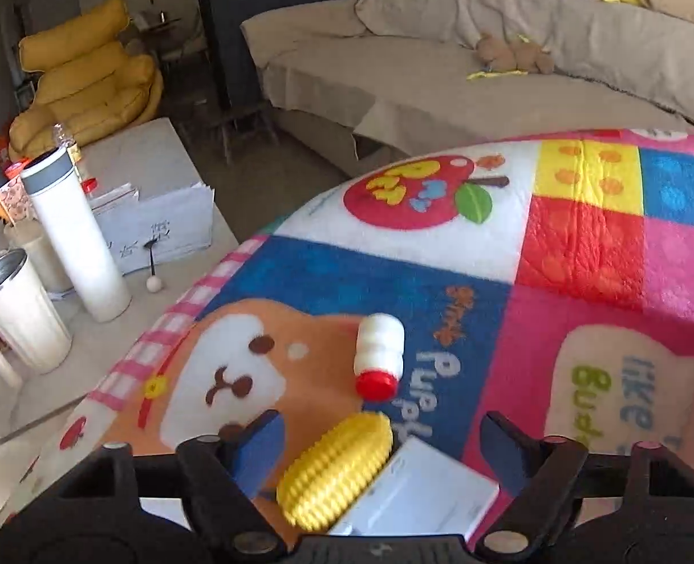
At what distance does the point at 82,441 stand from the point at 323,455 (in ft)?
0.565

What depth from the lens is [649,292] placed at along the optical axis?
0.251m

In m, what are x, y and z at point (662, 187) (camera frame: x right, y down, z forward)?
(0.269, -0.088, 0.287)

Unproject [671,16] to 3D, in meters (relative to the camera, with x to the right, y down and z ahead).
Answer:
(0.823, -0.736, 0.706)

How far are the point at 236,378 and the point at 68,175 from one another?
34.2 cm

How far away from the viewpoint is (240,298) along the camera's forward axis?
0.989 feet

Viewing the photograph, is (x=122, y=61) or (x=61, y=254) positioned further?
(x=122, y=61)

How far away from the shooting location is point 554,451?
7.9cm

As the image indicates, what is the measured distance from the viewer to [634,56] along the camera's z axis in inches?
33.51

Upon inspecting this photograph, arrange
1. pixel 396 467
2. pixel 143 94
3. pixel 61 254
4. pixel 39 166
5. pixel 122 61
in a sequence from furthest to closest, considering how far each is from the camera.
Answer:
1. pixel 122 61
2. pixel 143 94
3. pixel 61 254
4. pixel 39 166
5. pixel 396 467

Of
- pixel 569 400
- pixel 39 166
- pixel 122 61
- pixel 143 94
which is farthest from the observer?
pixel 122 61

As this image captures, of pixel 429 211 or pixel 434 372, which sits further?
pixel 429 211

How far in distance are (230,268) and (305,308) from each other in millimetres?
88

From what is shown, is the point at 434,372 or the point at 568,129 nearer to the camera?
the point at 434,372

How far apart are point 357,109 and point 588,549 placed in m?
1.252

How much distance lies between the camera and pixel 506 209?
1.055 feet

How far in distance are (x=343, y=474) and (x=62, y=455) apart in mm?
199

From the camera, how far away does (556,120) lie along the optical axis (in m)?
0.768

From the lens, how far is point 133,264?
1.893ft

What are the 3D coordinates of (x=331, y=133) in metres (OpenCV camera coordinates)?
(-0.061, -0.519, 1.423)

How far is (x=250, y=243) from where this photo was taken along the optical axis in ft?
1.180

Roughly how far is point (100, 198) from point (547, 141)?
82.9cm

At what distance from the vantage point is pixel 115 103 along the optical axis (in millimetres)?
1512
